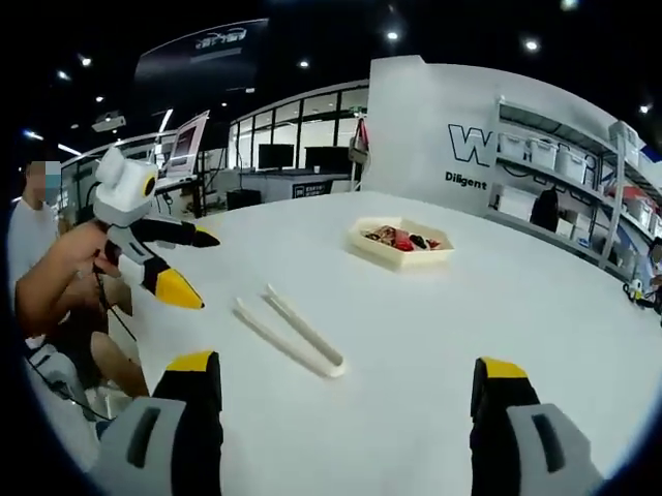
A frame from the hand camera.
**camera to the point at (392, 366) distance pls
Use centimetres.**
roughly 17.1 centimetres

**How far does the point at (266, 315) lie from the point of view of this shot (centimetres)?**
roughly 21.9 centimetres

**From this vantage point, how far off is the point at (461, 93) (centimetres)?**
roughly 174.1 centimetres

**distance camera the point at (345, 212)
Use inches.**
roughly 26.6 inches

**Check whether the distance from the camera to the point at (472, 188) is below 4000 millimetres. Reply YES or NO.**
YES

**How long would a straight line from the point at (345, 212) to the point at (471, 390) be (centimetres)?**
roughly 60.4 centimetres

